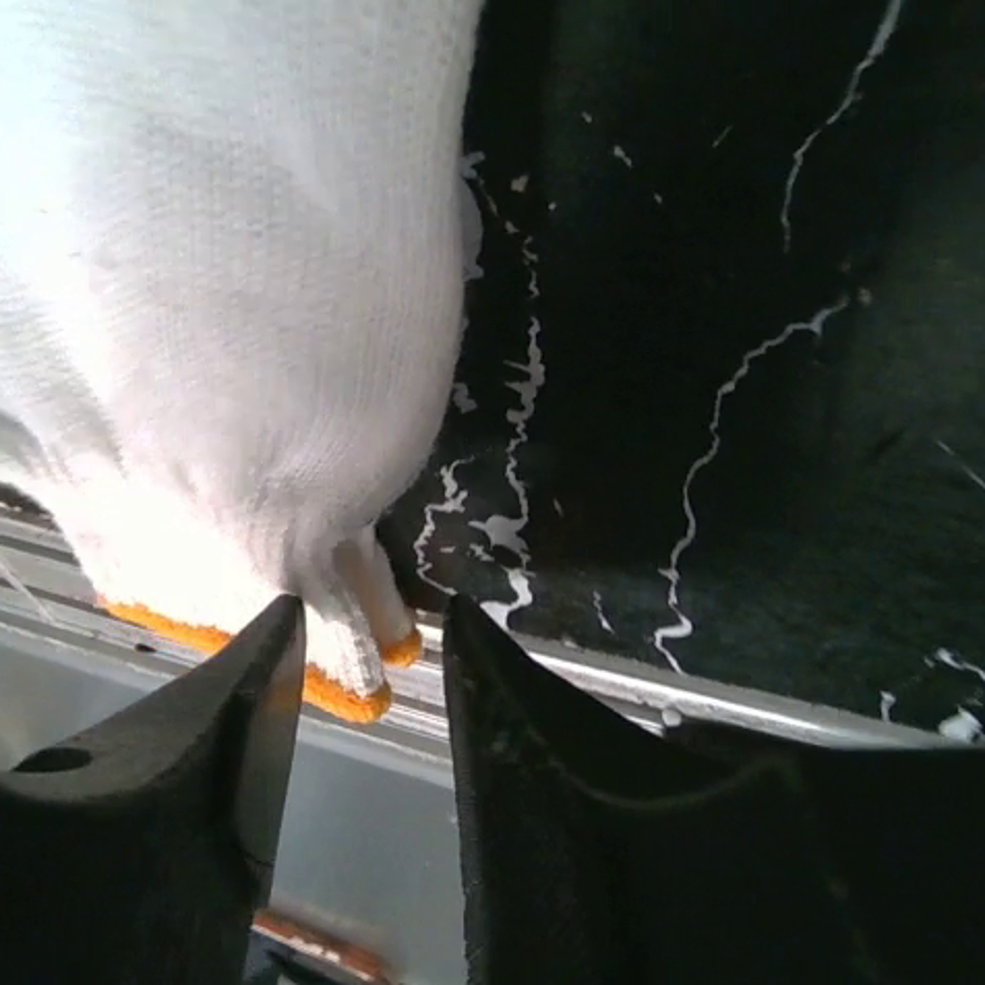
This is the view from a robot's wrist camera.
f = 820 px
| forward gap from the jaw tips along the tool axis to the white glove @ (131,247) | 0.7cm. |
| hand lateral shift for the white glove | 2.9cm left. |
